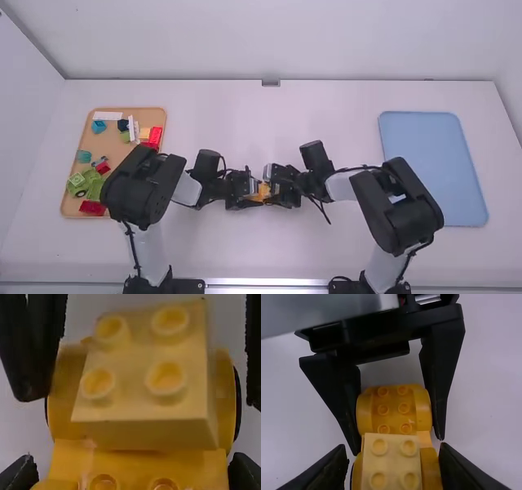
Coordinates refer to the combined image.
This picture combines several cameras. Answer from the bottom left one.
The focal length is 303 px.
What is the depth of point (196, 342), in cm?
7.6
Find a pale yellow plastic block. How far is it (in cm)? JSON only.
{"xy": [134, 374], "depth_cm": 7.5}
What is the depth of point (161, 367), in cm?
7.4
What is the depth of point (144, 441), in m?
0.076
